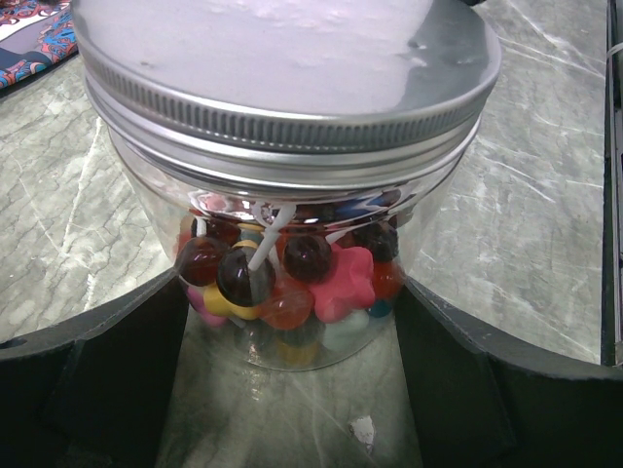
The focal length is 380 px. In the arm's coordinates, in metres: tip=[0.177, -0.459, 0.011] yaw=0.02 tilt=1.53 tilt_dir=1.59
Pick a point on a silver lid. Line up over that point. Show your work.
Silver lid: at (308, 77)
Spot straight below the gripper: (295, 281)
Gap right in the picture ≈ 0.002 m
Gap up in the picture ≈ -0.023 m (measured in the arm's xy plane; from this camera angle, the point appears above the landing spot)
Picture right, in the arm's axes = (cos(yaw), sin(yaw)) = (cos(0.02), sin(0.02)) = (1.000, 0.020)
Picture up, in the arm's axes = (-sin(yaw), cos(yaw)) = (-0.020, 1.000)
Move = gap right * picture right + gap up * picture up = 0.002 * (1.000, 0.020) + (-0.023) * (-0.020, 1.000) = (0.002, -0.023) m
Target = tip + move = (0.177, -0.459) + (0.002, -0.023) = (0.179, -0.482) m
Length of the move = sqrt(0.002^2 + (-0.023)^2) = 0.023 m
Already lined up (within 0.02 m)? 0.023 >= 0.02, so no
